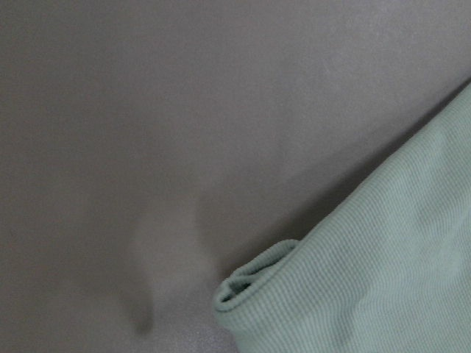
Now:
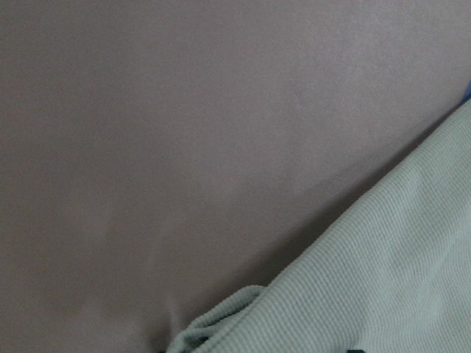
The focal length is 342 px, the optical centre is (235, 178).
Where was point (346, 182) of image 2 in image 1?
[371, 145]
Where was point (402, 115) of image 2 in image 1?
[426, 80]
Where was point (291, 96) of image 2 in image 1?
[319, 61]
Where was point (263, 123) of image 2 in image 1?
[291, 87]
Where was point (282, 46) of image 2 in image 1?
[309, 12]
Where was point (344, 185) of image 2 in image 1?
[369, 148]
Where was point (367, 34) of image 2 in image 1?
[392, 0]
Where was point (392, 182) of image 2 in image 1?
[416, 145]
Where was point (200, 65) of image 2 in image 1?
[231, 31]
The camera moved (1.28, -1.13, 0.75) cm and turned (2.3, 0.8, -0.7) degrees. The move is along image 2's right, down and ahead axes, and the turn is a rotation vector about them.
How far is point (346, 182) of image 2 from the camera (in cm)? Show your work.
Same point in image 1: (371, 145)
Lens distortion: small
Without the rotation = (371, 145) rotated by (-2.3, -0.8, 0.7) degrees = (365, 161)
Parallax in y = 161 - 182 = -21 px
Pixels from centre = 161 - 178 = -17 px
Depth = (focal length * move down - pixels from centre * move ahead) / parallax = (342 * (-1.13) - (-17) * 0.75) / (-21) = (-386.46 - (-12.75)) / (-21) = -373.71 / (-21) = 17.8 cm
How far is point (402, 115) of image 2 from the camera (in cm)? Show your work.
Same point in image 1: (426, 80)
Lens distortion: small
Without the rotation = (426, 80) rotated by (-2.3, -0.8, 0.7) degrees = (419, 98)
Parallax in x = 419 - 402 = 17 px
Pixels from centre = 419 - 235 = 184 px
Depth = (focal length * move right - pixels from centre * move ahead) / parallax = (342 * 1.28 - 184 * 0.75) / 17 = (437.76 - 138) / 17 = 299.76 / 17 = 17.6 cm
